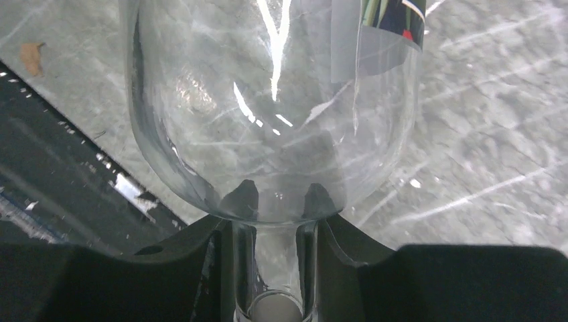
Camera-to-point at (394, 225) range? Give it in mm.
208
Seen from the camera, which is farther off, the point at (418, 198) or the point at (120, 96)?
point at (418, 198)
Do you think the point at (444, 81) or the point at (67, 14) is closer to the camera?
point at (67, 14)
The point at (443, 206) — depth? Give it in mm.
207
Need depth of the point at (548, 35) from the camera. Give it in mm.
179
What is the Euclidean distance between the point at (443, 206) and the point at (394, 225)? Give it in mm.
37
